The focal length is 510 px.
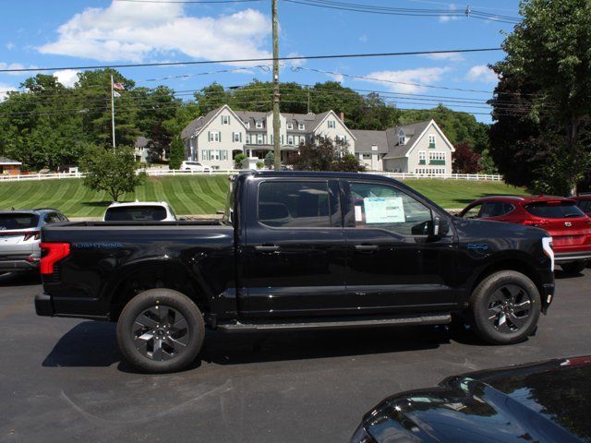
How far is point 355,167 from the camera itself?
37.8m

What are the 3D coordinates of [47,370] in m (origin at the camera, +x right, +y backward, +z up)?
(-2.58, -5.33, -1.55)

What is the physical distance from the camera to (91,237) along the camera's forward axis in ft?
17.0

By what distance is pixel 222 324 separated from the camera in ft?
17.3

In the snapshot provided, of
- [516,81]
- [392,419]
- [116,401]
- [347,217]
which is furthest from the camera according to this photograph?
[516,81]

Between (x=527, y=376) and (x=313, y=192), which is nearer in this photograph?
(x=527, y=376)

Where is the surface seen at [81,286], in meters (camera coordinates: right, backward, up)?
(-2.16, -5.18, -0.66)

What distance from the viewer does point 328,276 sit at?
5414mm

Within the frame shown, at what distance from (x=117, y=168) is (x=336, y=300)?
3497 centimetres

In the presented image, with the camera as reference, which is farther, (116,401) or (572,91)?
(572,91)

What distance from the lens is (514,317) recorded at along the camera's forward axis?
5988 mm

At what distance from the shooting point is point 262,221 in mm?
5414

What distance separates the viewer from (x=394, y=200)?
5766 millimetres

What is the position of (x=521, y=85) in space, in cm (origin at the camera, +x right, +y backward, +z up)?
(1670, -3791, 1007)

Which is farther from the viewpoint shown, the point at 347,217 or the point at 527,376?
the point at 347,217

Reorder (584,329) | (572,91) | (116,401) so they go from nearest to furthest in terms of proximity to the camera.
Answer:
(116,401), (584,329), (572,91)

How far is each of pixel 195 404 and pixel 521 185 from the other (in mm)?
45405

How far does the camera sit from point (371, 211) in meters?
5.68

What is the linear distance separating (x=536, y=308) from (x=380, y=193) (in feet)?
7.58

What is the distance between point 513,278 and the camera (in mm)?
5941

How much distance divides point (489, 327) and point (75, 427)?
4417 mm

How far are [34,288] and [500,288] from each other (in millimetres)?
8950

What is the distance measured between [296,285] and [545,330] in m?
3.52
